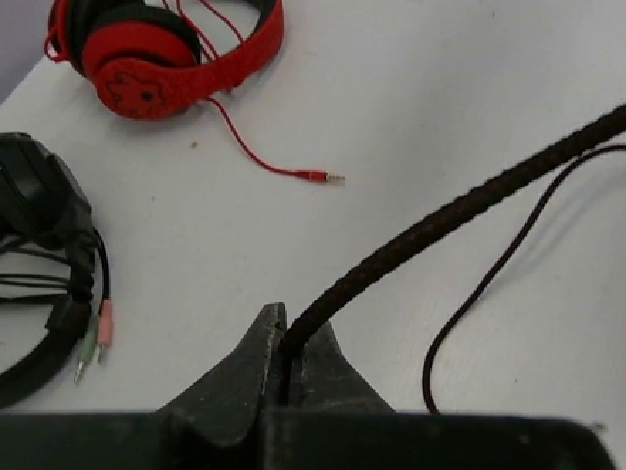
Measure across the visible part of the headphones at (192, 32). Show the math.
True span: about 18.9 cm
Endpoints: (53, 59), (282, 16)
Span in pixels = sqrt((282 - 53)^2 + (59 - 16)^2) = 233 px
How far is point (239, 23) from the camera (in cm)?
50.9
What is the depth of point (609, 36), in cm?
42.1
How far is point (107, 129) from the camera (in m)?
0.477
